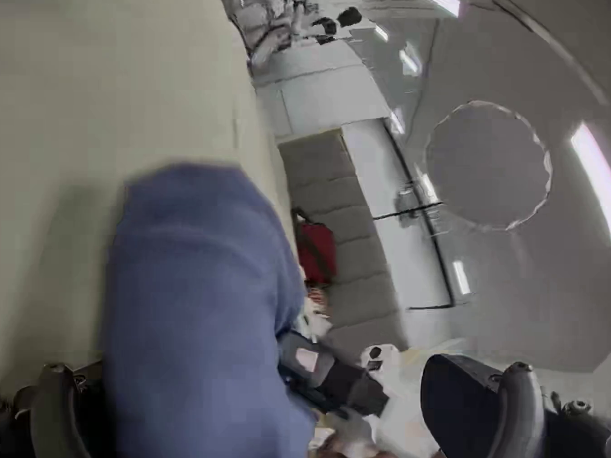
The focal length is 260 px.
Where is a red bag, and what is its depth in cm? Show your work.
Location: (315, 240)
Edge pixels: (312, 220), (321, 284)
Span in pixels = sqrt((321 - 312)^2 + (284 - 220)^2) = 65 px
Physical span: about 24.9 cm
Depth = focal length * physical span / span in pixels = 260 * 24.9 / 65 = 99.6 cm
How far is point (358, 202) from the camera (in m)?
1.102
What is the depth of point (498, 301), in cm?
416.8
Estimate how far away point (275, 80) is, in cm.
304.2
